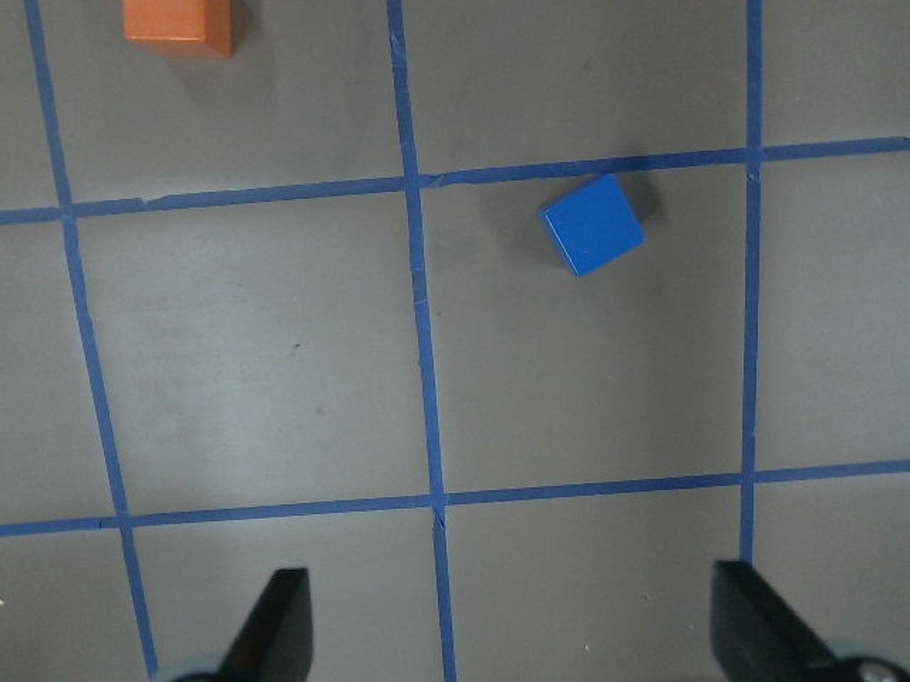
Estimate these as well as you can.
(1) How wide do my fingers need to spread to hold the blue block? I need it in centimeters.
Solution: 5.1 centimetres
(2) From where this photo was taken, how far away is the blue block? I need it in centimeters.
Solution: 41.9 centimetres
